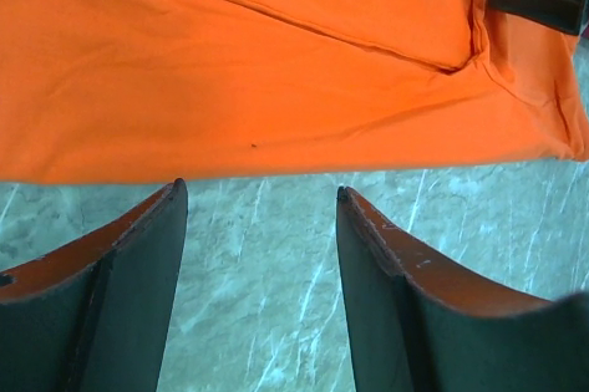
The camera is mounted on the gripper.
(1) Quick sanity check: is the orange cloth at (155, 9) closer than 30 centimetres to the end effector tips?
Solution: Yes
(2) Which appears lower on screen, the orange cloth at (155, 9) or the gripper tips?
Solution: The gripper tips
